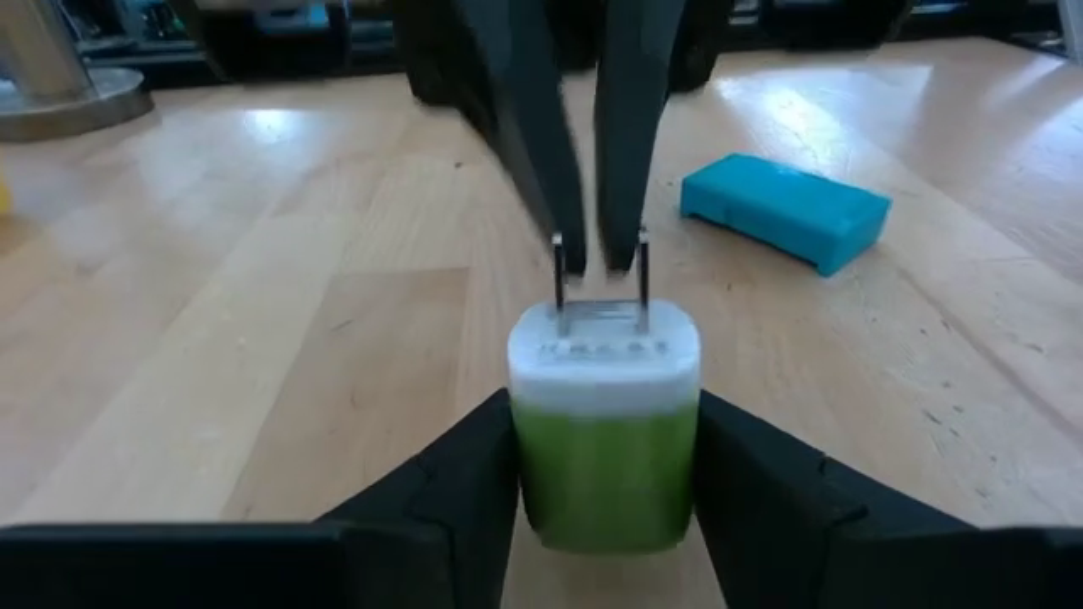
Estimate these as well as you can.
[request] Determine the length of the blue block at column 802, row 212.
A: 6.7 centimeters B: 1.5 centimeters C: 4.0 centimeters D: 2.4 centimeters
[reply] A
